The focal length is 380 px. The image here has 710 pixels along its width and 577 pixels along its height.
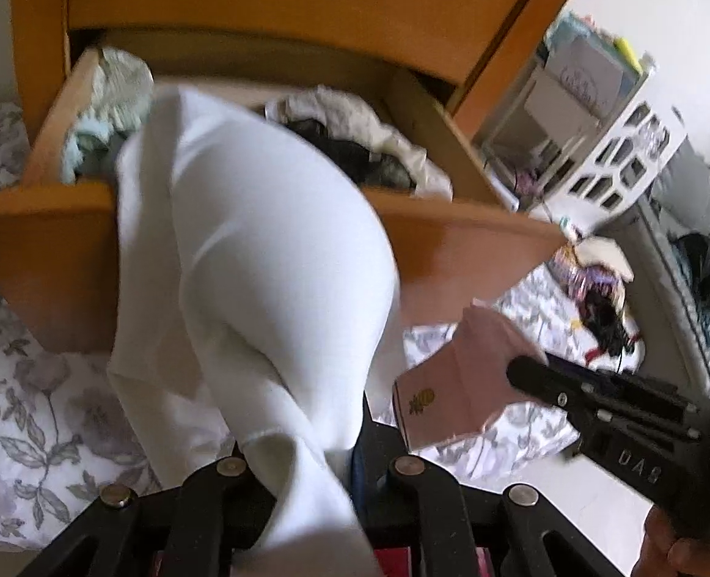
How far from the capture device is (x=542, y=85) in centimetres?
72.3

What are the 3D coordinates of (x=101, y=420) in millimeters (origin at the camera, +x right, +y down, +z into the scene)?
(-242, 129, 285)

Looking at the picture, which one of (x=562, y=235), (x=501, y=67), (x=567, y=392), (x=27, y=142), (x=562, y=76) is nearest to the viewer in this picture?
(x=567, y=392)

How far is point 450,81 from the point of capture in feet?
1.186

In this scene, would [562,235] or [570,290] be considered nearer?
[562,235]

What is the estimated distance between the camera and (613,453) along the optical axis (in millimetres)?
106

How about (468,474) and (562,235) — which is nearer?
(562,235)

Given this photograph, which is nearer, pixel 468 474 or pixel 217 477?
pixel 217 477

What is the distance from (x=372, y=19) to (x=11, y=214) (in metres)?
0.299

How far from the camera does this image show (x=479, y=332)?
0.215 m

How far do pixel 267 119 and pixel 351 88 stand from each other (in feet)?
0.607

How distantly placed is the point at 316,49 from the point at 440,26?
0.525ft

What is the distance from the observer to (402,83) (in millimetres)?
416

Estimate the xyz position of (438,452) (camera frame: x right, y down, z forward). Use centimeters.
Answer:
(10.4, 19.6, 41.5)

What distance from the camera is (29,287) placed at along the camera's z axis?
0.137 metres

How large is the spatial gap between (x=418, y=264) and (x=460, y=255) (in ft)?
0.100

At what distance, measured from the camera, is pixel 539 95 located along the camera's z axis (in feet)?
2.439

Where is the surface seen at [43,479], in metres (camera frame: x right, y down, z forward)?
(-0.288, 0.182, 0.226)

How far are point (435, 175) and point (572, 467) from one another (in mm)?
1230

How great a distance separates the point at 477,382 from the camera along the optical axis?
0.220m

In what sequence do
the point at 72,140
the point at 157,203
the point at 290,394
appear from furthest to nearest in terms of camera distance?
the point at 72,140, the point at 157,203, the point at 290,394

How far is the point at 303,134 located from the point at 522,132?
2.970ft

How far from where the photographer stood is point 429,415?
9.97 inches
